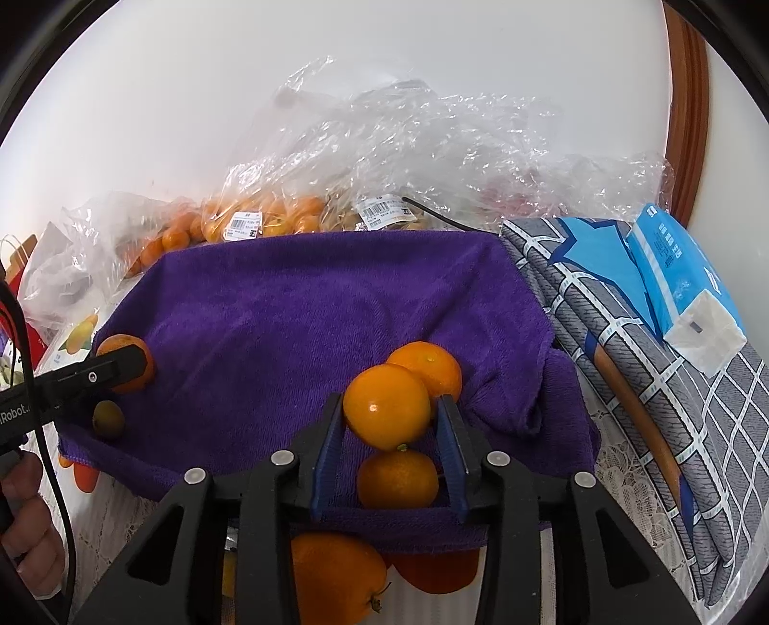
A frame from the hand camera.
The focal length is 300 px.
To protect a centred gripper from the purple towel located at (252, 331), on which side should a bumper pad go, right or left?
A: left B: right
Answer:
A
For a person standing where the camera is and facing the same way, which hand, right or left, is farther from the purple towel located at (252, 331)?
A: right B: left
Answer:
A
